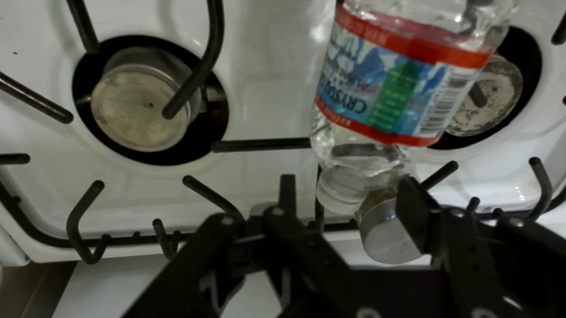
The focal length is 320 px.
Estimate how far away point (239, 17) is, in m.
0.195
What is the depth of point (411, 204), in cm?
15.7
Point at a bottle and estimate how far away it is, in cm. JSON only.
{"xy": [411, 47], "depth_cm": 11.4}
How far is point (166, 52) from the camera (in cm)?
20.9
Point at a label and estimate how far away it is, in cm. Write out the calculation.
Position in the image: (398, 78)
Edge pixels: (323, 63), (459, 105)
Span in pixels = sqrt((459 - 323)^2 + (105 - 63)^2) = 142 px
True span ≈ 5.8 cm
Depth = focal length * true span / span in pixels = 320 * 5.8 / 142 = 13.1 cm
